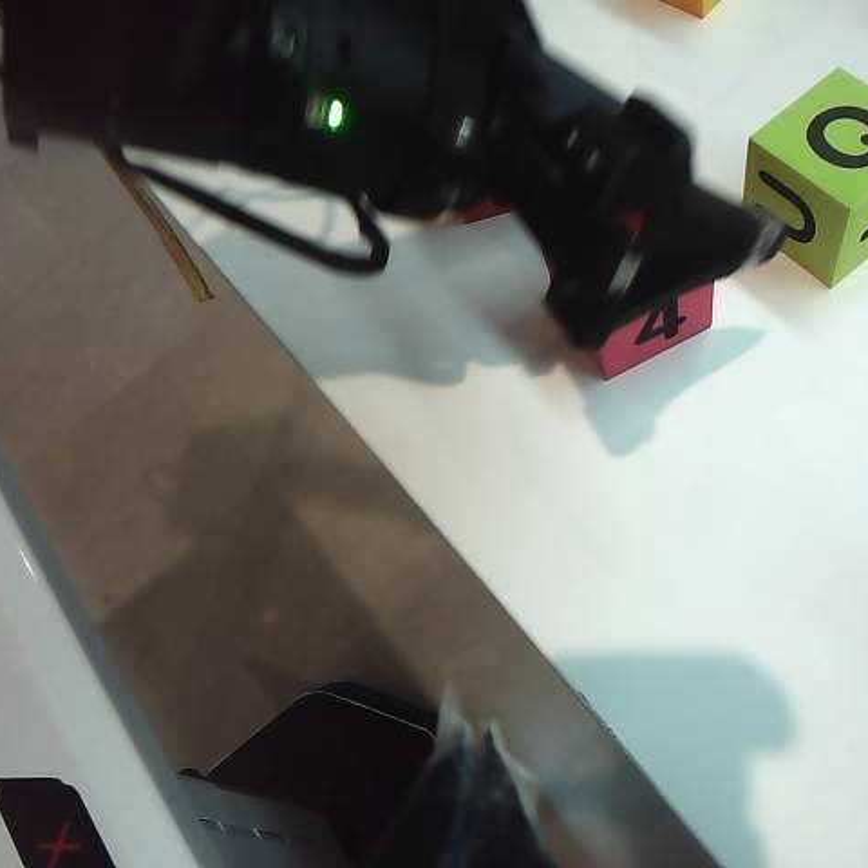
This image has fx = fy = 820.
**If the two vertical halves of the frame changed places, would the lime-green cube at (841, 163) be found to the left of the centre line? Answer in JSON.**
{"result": "yes"}

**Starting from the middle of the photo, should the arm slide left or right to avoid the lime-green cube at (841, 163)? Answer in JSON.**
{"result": "left"}

